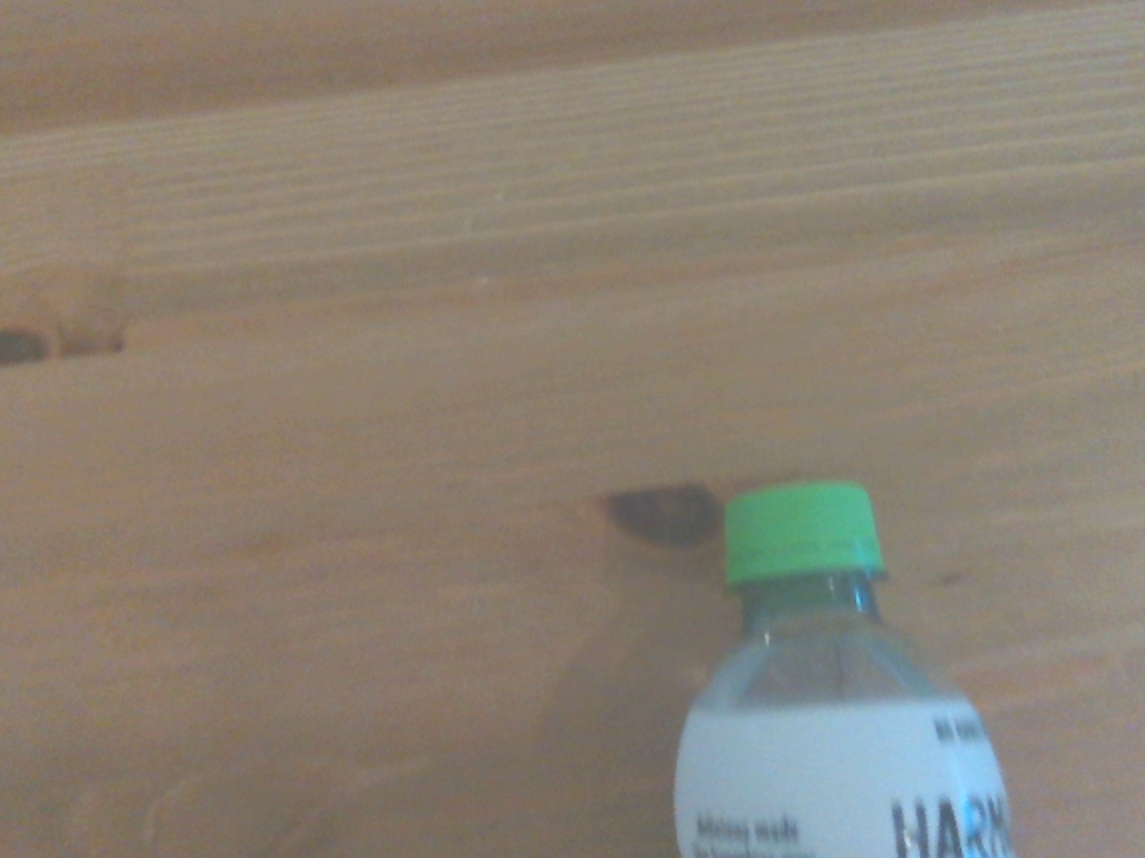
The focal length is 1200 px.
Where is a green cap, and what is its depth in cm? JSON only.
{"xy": [799, 528], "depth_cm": 22.8}
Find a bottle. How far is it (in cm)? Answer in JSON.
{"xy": [827, 747], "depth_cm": 19.5}
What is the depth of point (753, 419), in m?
0.277
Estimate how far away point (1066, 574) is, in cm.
26.8
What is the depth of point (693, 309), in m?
0.284
